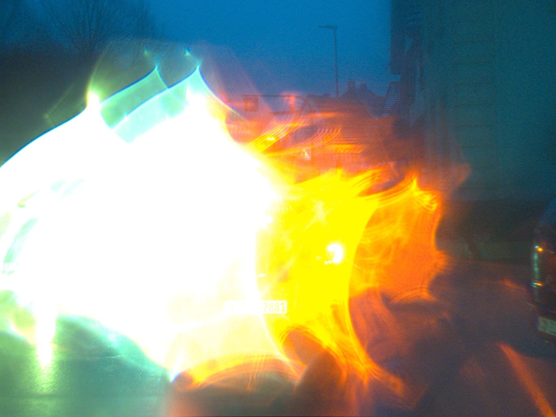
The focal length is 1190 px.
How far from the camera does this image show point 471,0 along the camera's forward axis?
70.6ft

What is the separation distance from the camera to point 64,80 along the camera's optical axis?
3891cm

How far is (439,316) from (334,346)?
3.97m

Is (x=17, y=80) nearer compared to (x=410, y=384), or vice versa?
(x=410, y=384)

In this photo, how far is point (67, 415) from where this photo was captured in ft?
26.0

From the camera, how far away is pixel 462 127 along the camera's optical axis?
2292 centimetres

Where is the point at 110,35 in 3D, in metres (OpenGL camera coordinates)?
(-7.34, 7.51, -52.13)

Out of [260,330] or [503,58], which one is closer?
[260,330]

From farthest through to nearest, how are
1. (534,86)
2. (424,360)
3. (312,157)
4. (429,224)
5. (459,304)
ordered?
(312,157) → (429,224) → (534,86) → (459,304) → (424,360)

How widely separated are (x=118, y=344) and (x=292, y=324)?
4.64 feet

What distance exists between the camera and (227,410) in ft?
31.1

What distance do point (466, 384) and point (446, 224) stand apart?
1605 cm

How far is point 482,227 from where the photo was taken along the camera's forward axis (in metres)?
19.7

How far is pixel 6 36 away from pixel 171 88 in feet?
68.7

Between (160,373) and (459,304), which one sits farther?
(459,304)

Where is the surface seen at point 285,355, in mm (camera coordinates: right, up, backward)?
(56, -1170, -9567)

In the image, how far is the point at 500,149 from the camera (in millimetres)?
21515

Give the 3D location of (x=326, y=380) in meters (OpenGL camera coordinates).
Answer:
(0.39, -1.36, -9.52)

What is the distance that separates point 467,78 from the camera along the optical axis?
2154 centimetres

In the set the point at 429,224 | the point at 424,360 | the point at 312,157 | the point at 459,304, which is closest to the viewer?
the point at 424,360

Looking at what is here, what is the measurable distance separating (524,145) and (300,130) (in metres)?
46.9

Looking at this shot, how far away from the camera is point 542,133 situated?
2145cm

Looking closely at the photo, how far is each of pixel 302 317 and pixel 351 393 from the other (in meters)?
0.75
